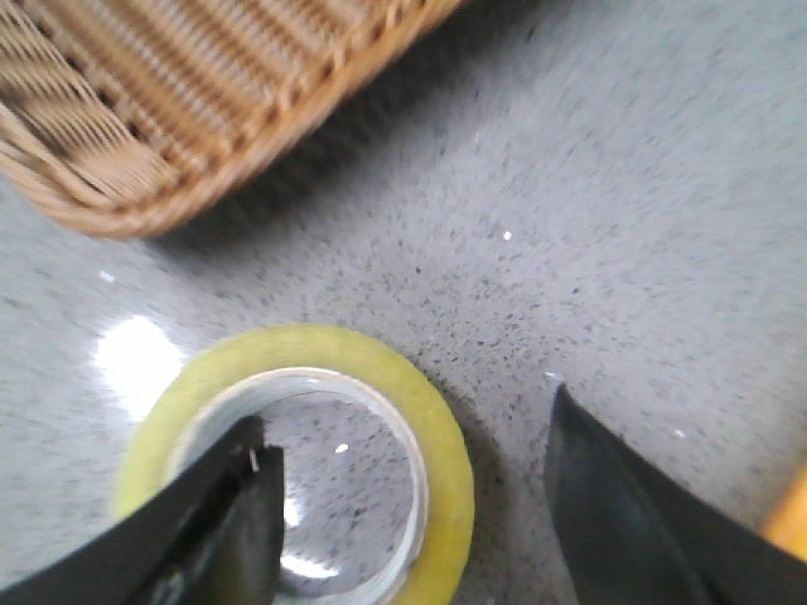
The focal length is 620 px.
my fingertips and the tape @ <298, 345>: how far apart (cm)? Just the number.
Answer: 9.5
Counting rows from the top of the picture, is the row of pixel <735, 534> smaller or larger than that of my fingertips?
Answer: larger
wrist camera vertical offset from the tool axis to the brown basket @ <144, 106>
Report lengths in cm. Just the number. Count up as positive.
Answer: 5.1
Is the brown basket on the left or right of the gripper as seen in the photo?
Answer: left
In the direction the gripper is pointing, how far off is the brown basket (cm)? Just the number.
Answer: 16.4
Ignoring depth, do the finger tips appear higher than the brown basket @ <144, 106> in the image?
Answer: no
